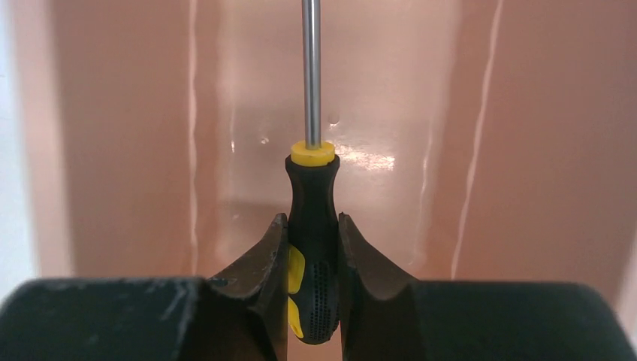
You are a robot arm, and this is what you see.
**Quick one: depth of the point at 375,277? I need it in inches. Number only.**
3.1

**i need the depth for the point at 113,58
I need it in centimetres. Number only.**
12.9

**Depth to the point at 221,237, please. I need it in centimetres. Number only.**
25.2

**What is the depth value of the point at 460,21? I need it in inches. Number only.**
9.0

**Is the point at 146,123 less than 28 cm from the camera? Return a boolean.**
True

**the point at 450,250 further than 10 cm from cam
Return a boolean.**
True

